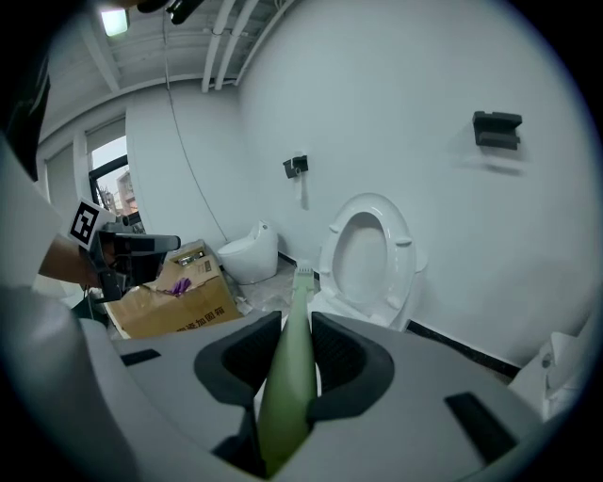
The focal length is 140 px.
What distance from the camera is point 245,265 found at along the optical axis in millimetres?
1391

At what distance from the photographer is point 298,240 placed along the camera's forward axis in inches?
57.16

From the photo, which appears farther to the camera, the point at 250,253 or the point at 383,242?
the point at 250,253

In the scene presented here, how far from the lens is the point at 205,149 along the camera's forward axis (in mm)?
1443

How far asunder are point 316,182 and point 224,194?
4.424 ft

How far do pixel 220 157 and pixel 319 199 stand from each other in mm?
1538

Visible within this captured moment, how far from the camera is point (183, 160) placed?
1326 mm

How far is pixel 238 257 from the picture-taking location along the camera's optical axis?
52.53 inches

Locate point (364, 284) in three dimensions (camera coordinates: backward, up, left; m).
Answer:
(-0.503, -0.159, -0.250)

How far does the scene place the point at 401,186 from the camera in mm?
544

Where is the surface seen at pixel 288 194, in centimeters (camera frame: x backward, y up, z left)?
(-129.5, 45.9, 9.1)

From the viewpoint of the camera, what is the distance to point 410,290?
0.35 metres

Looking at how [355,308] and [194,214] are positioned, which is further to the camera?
[194,214]

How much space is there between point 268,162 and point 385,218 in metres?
1.40

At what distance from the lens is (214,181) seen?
1.61 m

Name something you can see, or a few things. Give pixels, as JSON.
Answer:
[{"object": "brush handle", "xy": [289, 377]}]

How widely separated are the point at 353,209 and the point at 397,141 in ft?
1.37

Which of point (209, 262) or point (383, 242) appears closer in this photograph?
point (383, 242)
